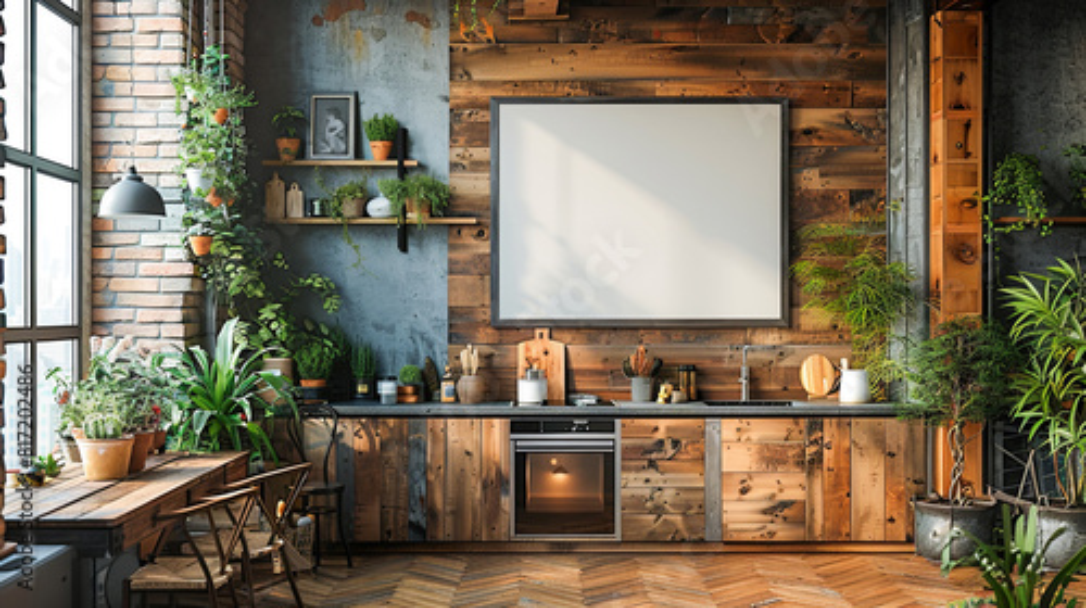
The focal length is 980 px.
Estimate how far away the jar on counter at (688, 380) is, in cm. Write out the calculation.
Opposite edges: (687, 364), (689, 401)
Actual size ≈ 23.5 cm
Size in the image = √((689 - 687)² + (401 - 364)²) = 37 px
Distance from the camera = focal length · actual size / size in the image = 980 · 23.5 / 37 = 622.4 cm
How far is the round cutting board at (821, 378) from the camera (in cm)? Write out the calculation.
Opposite edges: (819, 353), (819, 398)
Actual size ≈ 28.5 cm
Size in the image = 398 - 353 = 45 px
Distance from the camera = focal length · actual size / size in the image = 980 · 28.5 / 45 = 620.7 cm
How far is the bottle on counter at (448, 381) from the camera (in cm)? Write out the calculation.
Opposite edges: (448, 364), (448, 402)
Actual size ≈ 23.8 cm
Size in the image = 402 - 364 = 38 px
Distance from the camera = focal length · actual size / size in the image = 980 · 23.8 / 38 = 613.8 cm
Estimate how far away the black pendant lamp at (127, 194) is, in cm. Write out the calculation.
Opposite edges: (98, 205), (165, 205)
Actual size ≈ 30.5 cm
Size in the image = 165 - 98 = 67 px
Distance from the camera = focal length · actual size / size in the image = 980 · 30.5 / 67 = 446.1 cm
